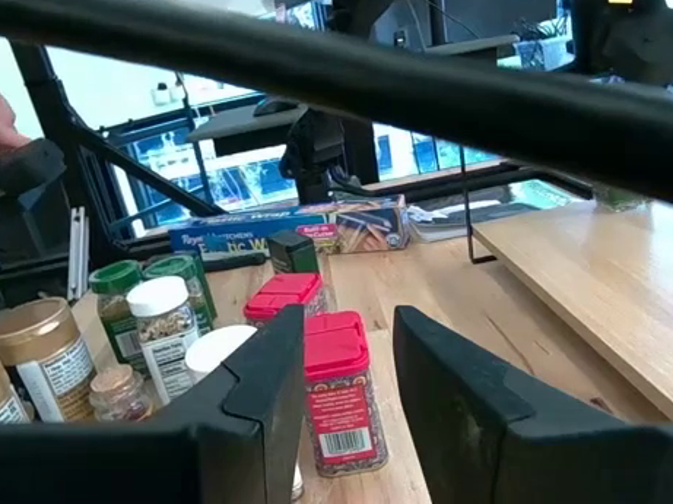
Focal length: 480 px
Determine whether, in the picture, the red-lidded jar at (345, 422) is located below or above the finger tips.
Below.
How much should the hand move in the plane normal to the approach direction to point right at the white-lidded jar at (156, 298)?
Left 0.120 m, down 0.102 m.
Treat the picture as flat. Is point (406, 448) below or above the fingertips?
Below.
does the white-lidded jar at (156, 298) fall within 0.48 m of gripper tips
Yes.
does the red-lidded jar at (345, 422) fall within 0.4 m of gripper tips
Yes.
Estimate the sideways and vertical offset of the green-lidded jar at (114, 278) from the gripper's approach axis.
Left 0.177 m, down 0.115 m.
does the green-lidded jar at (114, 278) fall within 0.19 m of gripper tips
No.
